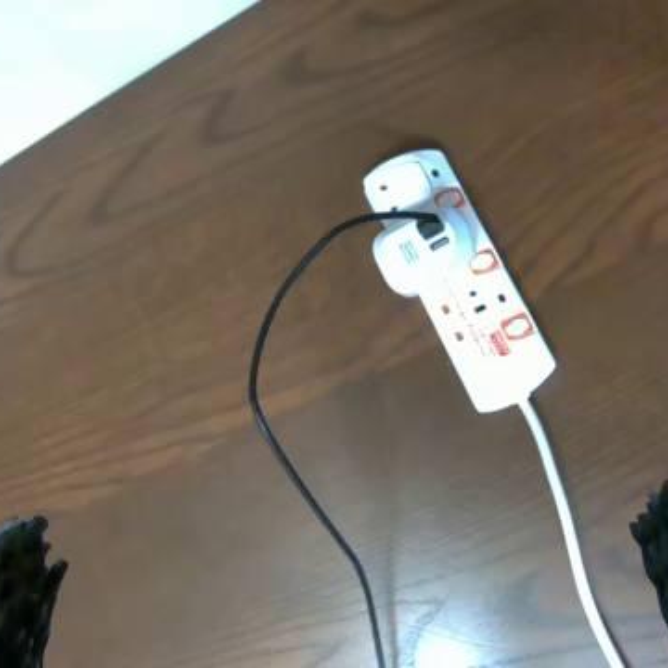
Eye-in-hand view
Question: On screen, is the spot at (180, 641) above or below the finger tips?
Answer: below

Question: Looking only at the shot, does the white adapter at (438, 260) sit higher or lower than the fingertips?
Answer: higher

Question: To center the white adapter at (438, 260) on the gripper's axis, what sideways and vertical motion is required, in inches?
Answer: right: 3.1, then down: 2.3

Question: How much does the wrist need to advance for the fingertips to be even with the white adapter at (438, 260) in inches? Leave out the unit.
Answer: 13.1

